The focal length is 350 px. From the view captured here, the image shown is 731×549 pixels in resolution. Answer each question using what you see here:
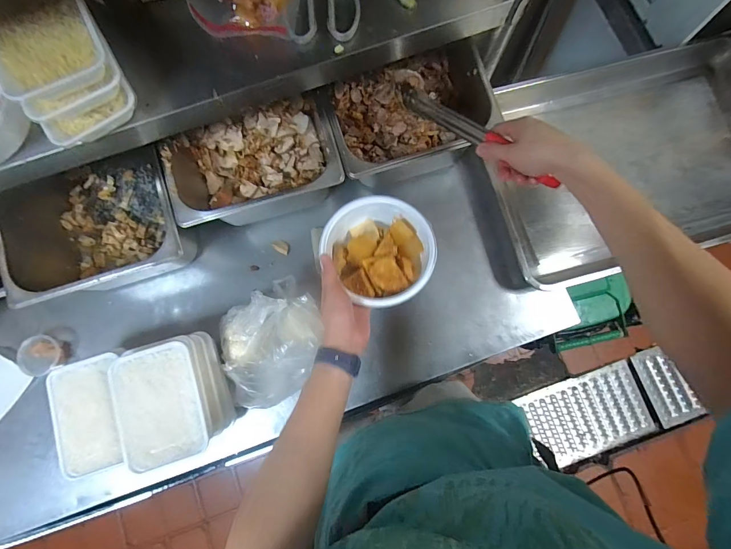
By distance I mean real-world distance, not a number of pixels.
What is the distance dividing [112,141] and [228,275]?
0.923 ft

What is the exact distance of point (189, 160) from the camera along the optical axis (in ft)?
2.012

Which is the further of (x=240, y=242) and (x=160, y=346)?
(x=240, y=242)

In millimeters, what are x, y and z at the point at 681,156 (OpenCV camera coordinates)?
(627, -235, 704)

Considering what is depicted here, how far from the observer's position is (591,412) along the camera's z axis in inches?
55.89

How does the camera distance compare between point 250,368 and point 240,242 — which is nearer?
point 250,368

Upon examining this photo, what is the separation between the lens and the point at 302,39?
47.4 cm

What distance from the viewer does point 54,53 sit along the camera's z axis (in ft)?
1.283

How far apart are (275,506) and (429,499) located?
0.502 ft

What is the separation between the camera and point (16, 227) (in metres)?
0.575

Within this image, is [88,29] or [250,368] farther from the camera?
[250,368]

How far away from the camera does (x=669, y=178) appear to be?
70.6cm

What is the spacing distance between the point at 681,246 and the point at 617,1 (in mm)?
838

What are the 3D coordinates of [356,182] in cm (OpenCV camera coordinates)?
(-1.7, -18.1, 69.6)

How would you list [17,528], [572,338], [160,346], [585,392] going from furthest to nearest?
[585,392] → [572,338] → [17,528] → [160,346]

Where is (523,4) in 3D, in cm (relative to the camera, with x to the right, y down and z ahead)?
(22.3, -38.1, 50.2)

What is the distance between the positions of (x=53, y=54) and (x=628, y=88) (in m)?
0.946

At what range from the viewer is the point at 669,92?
2.398ft

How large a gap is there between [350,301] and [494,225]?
0.386m

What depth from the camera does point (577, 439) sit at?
55.28 inches

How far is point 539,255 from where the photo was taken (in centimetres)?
68.1

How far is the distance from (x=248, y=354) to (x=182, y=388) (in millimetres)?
103

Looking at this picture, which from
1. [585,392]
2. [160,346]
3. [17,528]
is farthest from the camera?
[585,392]
